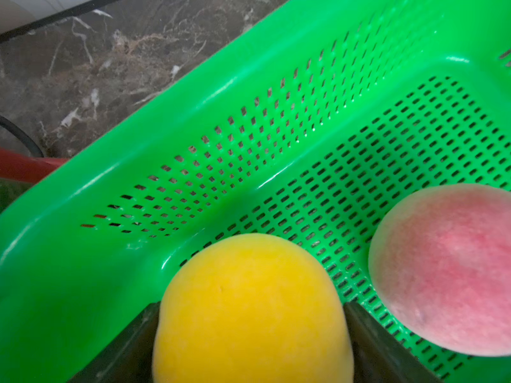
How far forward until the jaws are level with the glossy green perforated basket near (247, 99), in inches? 1.5
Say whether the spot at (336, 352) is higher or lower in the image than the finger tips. lower
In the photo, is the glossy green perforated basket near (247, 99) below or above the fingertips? above
